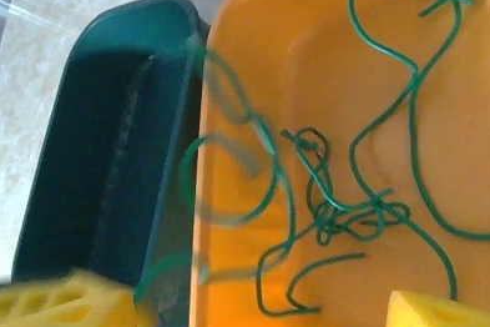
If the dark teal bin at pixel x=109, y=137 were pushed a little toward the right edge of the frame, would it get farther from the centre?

no

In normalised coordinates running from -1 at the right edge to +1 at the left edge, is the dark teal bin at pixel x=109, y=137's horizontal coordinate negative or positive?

positive

